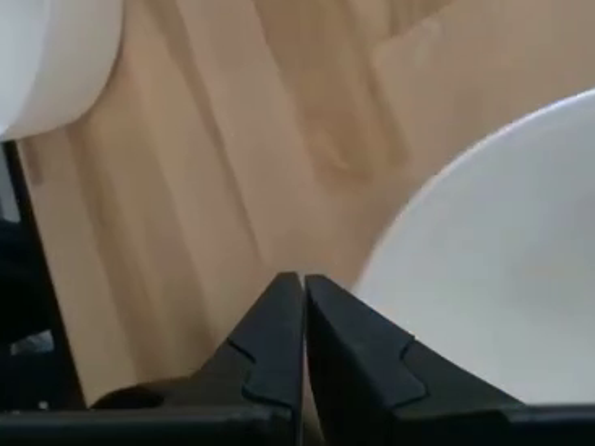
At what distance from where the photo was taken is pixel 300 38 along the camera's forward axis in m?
0.235

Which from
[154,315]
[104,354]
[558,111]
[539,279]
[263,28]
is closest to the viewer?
[558,111]

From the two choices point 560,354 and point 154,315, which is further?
point 154,315

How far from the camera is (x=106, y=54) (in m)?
0.293

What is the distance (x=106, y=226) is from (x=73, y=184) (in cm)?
4.3

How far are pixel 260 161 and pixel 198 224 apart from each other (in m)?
0.055

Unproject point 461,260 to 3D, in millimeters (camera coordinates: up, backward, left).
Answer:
(-10, -148, -45)

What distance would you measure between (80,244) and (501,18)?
286 millimetres

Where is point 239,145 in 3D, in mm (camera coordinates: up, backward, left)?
(39, -262, 29)

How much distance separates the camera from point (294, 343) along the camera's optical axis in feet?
0.246

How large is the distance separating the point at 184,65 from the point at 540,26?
17.3cm

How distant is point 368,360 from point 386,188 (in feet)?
0.510

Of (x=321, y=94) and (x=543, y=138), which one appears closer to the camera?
(x=543, y=138)

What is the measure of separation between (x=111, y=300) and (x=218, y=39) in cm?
18.1

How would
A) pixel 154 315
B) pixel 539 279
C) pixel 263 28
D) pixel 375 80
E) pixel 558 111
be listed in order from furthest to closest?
pixel 154 315, pixel 263 28, pixel 375 80, pixel 539 279, pixel 558 111

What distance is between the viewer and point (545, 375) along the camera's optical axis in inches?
6.92

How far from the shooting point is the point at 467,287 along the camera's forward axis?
155 millimetres

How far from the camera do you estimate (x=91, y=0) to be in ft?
0.884

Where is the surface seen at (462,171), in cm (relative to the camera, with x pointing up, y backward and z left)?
(1.3, -12.9, -4.0)

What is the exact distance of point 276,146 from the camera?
0.250 m

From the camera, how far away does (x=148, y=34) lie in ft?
0.948

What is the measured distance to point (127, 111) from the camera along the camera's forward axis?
30.6cm

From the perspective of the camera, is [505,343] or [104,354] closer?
[505,343]
